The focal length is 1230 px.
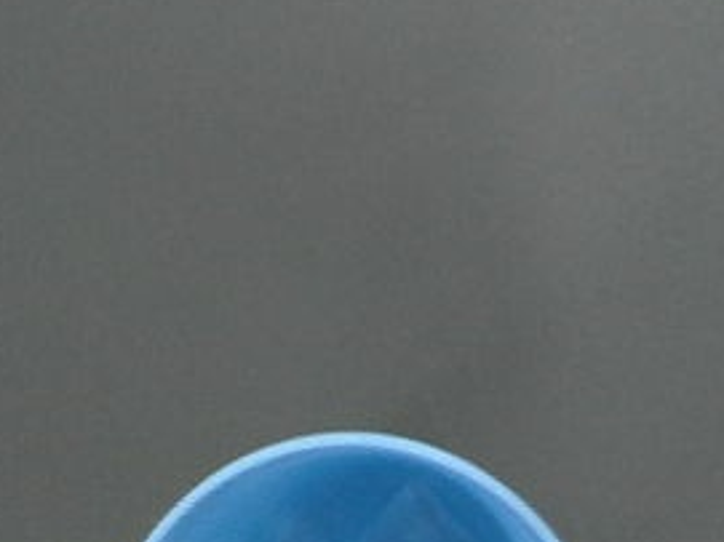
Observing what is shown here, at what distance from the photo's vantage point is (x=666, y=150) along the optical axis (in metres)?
0.269

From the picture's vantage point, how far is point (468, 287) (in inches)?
10.63

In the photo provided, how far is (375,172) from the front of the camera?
0.895 ft

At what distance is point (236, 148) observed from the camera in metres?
0.275

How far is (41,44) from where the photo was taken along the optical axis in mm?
280

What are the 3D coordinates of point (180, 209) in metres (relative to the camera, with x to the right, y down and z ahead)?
(-0.040, -0.014, 0.275)

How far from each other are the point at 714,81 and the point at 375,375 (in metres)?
0.098

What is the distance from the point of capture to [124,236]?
27.6 cm

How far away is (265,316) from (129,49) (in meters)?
0.068

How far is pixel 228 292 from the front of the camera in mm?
273

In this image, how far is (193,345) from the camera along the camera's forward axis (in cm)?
27.3

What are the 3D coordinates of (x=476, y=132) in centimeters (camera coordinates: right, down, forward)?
(2.5, -3.1, 27.2)

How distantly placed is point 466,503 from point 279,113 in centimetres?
9.3

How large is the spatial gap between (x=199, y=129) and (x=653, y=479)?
12.4 centimetres

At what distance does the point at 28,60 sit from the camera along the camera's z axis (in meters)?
0.280

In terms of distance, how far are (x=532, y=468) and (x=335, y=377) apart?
4.6 centimetres

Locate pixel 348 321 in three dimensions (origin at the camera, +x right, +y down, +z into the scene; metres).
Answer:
(-0.003, 0.011, 0.271)

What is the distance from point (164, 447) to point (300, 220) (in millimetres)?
57
